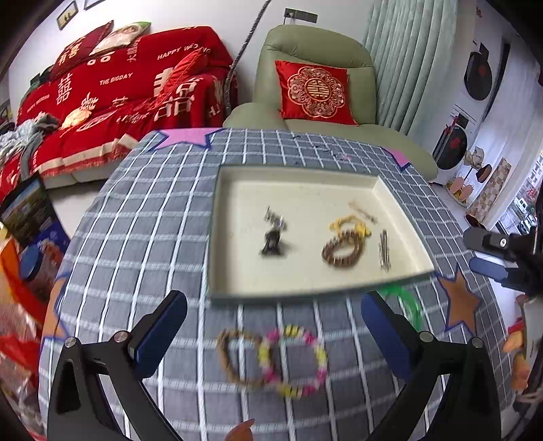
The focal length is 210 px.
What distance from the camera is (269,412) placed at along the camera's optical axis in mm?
135

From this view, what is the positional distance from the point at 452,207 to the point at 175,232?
232.2cm

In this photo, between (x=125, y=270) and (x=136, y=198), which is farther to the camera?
(x=136, y=198)

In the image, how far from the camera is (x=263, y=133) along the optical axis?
0.48 metres

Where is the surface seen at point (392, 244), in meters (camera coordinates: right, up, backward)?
(0.182, -0.018, -0.284)

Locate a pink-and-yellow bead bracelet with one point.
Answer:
(294,361)

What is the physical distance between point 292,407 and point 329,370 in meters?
0.05

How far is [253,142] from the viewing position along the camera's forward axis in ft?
1.42

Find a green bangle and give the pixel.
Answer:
(406, 299)

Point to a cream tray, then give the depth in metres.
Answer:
[305,183], 0.347 metres

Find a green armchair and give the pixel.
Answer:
(311, 45)

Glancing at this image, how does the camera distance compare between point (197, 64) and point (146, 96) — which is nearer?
point (197, 64)

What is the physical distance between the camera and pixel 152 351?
6.4 centimetres

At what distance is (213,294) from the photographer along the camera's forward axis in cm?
17.2

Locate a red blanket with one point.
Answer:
[119, 92]

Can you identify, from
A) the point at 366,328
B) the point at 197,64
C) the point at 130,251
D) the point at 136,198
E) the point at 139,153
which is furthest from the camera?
the point at 197,64

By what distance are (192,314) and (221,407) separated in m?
0.10

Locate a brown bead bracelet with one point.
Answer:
[341, 251]

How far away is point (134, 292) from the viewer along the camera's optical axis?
0.19m

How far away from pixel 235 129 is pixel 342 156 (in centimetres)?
27.6

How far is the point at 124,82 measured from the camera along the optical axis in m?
0.90

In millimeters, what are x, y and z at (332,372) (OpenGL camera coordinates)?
(56, -136, -164)

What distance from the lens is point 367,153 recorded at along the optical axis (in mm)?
494
